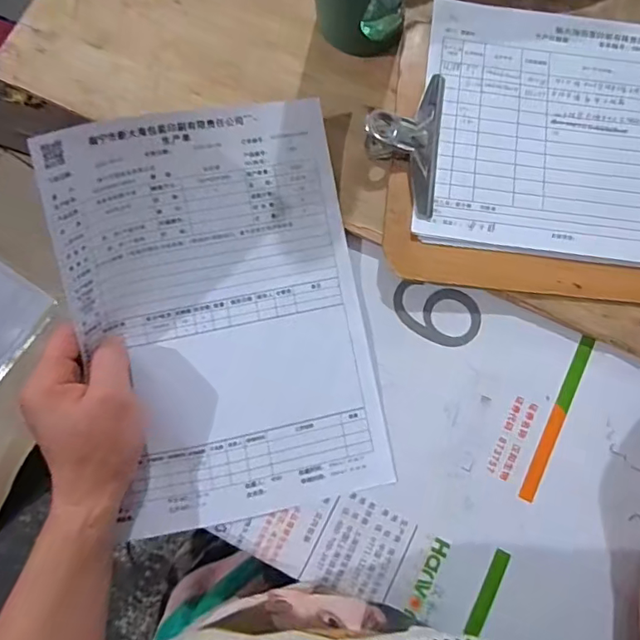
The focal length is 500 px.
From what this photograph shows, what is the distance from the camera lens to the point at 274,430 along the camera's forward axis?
1.246 feet

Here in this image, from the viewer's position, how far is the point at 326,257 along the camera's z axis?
15.29 inches

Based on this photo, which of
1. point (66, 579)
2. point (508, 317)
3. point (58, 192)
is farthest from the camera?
point (508, 317)

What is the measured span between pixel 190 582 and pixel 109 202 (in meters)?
0.353

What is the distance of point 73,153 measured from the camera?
0.308 meters

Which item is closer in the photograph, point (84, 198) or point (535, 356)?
point (84, 198)

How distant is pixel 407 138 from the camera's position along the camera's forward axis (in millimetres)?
361

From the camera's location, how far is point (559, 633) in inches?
13.84

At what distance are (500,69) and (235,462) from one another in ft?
1.201

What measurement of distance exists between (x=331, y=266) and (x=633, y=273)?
9.11 inches

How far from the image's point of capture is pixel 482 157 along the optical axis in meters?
0.368

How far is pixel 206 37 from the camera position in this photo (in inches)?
16.20

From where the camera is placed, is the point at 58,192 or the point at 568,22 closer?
the point at 58,192

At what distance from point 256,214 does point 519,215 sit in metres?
0.201

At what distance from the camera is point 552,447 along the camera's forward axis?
0.361 meters

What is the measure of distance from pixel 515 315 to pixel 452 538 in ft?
0.546

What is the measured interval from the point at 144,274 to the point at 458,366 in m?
0.242

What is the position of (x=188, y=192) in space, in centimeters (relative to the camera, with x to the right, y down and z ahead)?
(-9.5, -9.5, 37.2)

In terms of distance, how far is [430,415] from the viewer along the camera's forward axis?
372mm

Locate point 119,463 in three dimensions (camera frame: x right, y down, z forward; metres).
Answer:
(-0.124, 0.088, 0.347)

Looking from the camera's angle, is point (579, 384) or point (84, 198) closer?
point (84, 198)

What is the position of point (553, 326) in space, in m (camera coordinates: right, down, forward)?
(0.182, 0.005, 0.372)

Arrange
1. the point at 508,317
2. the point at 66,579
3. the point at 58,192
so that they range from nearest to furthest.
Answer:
the point at 58,192, the point at 66,579, the point at 508,317
